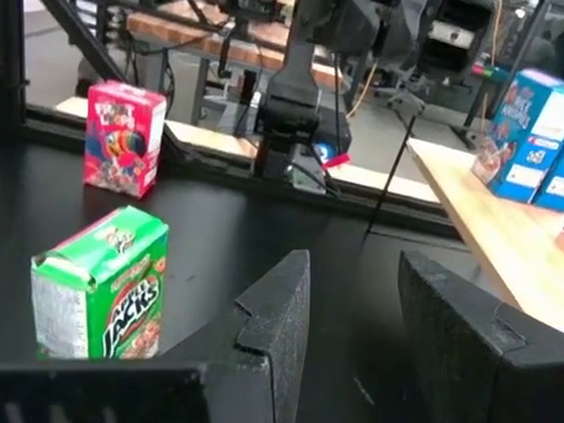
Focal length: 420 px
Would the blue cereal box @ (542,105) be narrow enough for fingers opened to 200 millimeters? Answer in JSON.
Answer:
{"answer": true}
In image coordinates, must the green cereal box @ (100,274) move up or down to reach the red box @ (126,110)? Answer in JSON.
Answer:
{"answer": "up"}
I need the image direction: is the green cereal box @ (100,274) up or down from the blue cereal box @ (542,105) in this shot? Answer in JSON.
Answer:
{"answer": "down"}
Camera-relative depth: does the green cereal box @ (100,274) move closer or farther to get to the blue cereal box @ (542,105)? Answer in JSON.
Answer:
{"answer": "farther"}
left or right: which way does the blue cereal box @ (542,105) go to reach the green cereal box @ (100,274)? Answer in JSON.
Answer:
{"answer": "left"}
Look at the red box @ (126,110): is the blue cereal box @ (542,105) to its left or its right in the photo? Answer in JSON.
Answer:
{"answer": "right"}
